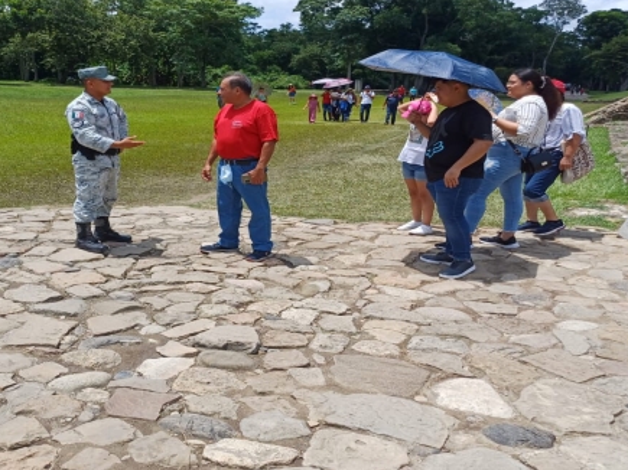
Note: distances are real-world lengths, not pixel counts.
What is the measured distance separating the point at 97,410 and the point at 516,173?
13.5ft

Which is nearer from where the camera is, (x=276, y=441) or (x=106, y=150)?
(x=276, y=441)

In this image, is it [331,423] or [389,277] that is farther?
[389,277]

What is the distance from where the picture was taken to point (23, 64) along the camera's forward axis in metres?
48.6

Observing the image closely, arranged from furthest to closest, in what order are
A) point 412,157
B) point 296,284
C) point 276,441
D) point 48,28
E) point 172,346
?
point 48,28 > point 412,157 > point 296,284 > point 172,346 > point 276,441

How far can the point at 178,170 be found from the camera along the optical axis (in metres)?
11.0

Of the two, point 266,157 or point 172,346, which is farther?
point 266,157

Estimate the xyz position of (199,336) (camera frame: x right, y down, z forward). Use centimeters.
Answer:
(-66, 59, 388)

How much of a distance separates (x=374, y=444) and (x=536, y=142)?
11.4 feet

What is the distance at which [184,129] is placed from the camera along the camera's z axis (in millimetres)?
18024

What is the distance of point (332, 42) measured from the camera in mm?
58983

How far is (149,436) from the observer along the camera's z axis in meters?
2.78

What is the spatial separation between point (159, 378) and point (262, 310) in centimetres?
115

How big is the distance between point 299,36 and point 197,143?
5426 cm

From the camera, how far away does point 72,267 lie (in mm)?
5167

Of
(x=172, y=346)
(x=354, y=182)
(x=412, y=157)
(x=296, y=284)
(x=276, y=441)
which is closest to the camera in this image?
(x=276, y=441)

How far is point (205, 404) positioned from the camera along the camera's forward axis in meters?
3.09

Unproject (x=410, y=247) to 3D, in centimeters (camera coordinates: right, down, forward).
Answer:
(86, 11, 619)

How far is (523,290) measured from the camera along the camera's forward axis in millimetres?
5024

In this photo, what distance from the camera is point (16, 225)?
6.50 meters

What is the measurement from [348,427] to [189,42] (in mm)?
51521

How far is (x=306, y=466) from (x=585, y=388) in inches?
62.4

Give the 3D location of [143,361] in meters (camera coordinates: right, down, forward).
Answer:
(-0.90, 0.67, 3.53)
